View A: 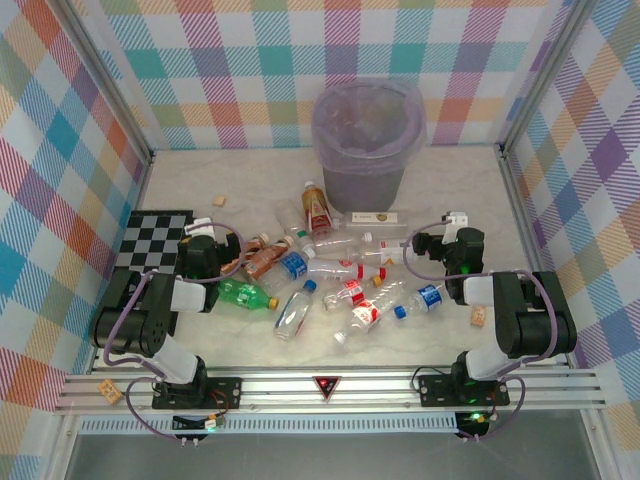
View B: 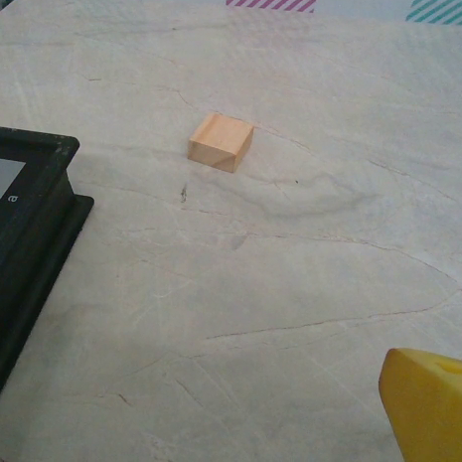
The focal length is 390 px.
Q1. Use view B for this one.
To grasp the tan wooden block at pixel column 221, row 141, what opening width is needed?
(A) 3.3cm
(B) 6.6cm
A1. A

